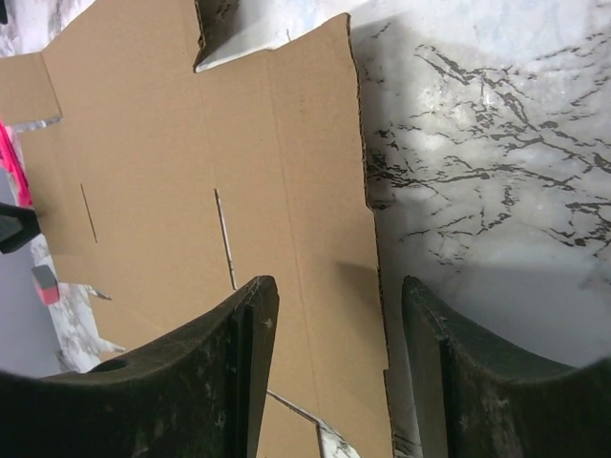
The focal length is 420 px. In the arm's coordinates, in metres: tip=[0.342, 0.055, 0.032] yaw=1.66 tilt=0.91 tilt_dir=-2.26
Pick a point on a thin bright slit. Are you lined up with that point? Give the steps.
Thin bright slit: at (230, 266)
Where the gripper would land if lowered straight down: (364, 273)
Offset right in the image ≈ -0.105 m
Offset up in the image ≈ -0.025 m
Image right, in the arm's axes = (cos(yaw), sin(yaw)) = (cos(1.66), sin(1.66)) = (-0.089, 0.996)
Image up, in the arm's axes = (-sin(yaw), cos(yaw)) = (-0.996, -0.089)
Move = offset right * image right + offset up * image up = -0.105 * (-0.089, 0.996) + (-0.025) * (-0.996, -0.089) = (0.034, -0.102) m
Target = tip + move = (0.342, 0.055) + (0.034, -0.102) = (0.376, -0.047) m
Length of the move = sqrt(0.034^2 + (-0.102)^2) = 0.108 m
Lined up (within 0.02 m)? 0.108 >= 0.02, so no
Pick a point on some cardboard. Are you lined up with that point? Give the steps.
Cardboard: at (169, 135)
Where the gripper would land if lowered straight down: (364, 273)
Offset right in the image ≈ -0.153 m
Offset up in the image ≈ 0.047 m
Image right, in the arm's axes = (cos(yaw), sin(yaw)) = (cos(1.66), sin(1.66)) = (-0.089, 0.996)
Image up, in the arm's axes = (-sin(yaw), cos(yaw)) = (-0.996, -0.089)
Move = offset right * image right + offset up * image up = -0.153 * (-0.089, 0.996) + 0.047 * (-0.996, -0.089) = (-0.033, -0.157) m
Target = tip + move = (0.342, 0.055) + (-0.033, -0.157) = (0.309, -0.102) m
Length of the move = sqrt((-0.033)^2 + (-0.157)^2) = 0.160 m
Lined up (within 0.02 m)? 0.160 >= 0.02, so no
